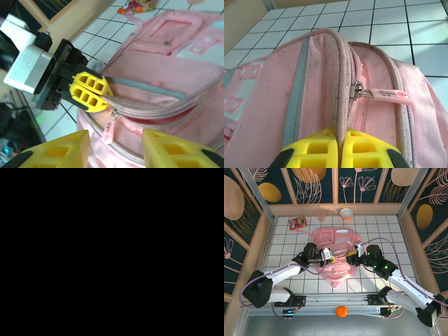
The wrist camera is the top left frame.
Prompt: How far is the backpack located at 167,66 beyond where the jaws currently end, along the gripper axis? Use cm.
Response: 14.9 centimeters

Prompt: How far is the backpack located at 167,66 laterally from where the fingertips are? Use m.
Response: 0.089 meters right

